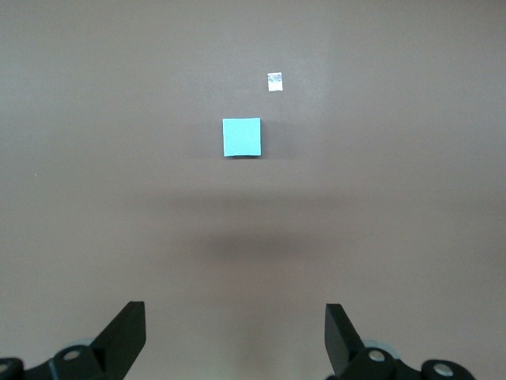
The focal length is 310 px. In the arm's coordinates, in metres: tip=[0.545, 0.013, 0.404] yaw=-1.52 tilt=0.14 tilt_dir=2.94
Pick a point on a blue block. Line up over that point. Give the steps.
Blue block: pixel (241, 132)
Going straight down, the gripper lands at: (257, 177)
Offset right in the image: about -0.023 m
Offset up in the image: about 0.083 m
Image right, in the arm's axes = (cos(yaw), sin(yaw)) = (cos(-1.52), sin(-1.52)) = (0.051, -0.999)
Image up, in the arm's axes = (-sin(yaw), cos(yaw)) = (0.999, 0.051)
Move = offset right * image right + offset up * image up = -0.023 * (0.051, -0.999) + 0.083 * (0.999, 0.051) = (0.082, 0.027) m
New position = tip + move = (0.545, 0.013) + (0.082, 0.027) = (0.627, 0.040) m
Distance to move = sqrt(0.082^2 + 0.027^2) = 0.086 m
Lined up before moving (within 0.02 m)? 0.086 >= 0.02, so no
